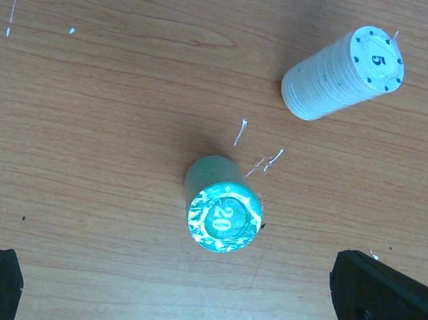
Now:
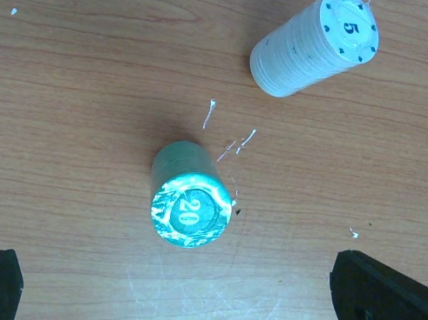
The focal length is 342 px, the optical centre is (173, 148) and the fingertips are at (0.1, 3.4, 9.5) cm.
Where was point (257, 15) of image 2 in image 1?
[290, 44]
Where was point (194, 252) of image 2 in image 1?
[219, 262]
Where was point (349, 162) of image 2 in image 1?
[372, 186]
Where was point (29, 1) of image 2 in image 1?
[86, 22]
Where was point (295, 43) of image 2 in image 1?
[326, 71]
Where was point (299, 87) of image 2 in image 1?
[327, 112]
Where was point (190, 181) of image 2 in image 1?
[225, 190]
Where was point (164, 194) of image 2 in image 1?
[201, 200]
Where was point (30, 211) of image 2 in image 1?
[71, 211]
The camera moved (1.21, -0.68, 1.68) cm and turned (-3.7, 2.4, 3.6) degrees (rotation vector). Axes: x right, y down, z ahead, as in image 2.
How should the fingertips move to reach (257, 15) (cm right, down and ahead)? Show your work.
In image 1: (290, 44)
Lens distortion: small
Corrected for the turn = (290, 44) rotated by (3.7, -2.4, -3.6) degrees = (269, 14)
Disparity in x = 269 - 257 = 12 px
Pixels from centre = 269 - 173 = 96 px
Depth = (focal length * move right - pixels from centre * move ahead) / disparity = (342 * 1.21 - 96 * 1.68) / 12 = (413.82 - 161.28) / 12 = 252.54 / 12 = 21.0 cm
Right of the camera = (x - centre x) * depth / focal length = (257 - 173) * 21.0 / 342 = 5.2 cm
Down from the camera = (y - centre y) * depth / focal length = (15 - 148) * 21.0 / 342 = -8.2 cm
Offset = (right, down, depth) - fingertips = (5.2, -8.2, 21.0) - (0.1, 3.4, 9.5) = (5.1, -11.6, 11.5) cm
Is that point where the fingertips would close? no
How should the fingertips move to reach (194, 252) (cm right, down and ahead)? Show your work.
In image 1: (219, 262)
Lens distortion: small
Corrected for the turn = (219, 262) rotated by (3.7, -2.4, -3.6) degrees = (210, 235)
Disparity in y = 235 - 252 = -17 px
Pixels from centre = 235 - 148 = 87 px
Depth = (focal length * move down - pixels from centre * move ahead) / disparity = (342 * (-0.68) - 87 * 1.68) / (-17) = (-232.56 - 146.16) / (-17) = -378.72 / (-17) = 22.3 cm
Right of the camera = (x - centre x) * depth / focal length = (194 - 173) * 22.3 / 342 = 1.4 cm
Down from the camera = (y - centre y) * depth / focal length = (252 - 148) * 22.3 / 342 = 6.8 cm
Offset = (right, down, depth) - fingertips = (1.4, 6.8, 22.3) - (0.1, 3.4, 9.5) = (1.3, 3.4, 12.8) cm
Is that point where the fingertips would close? no
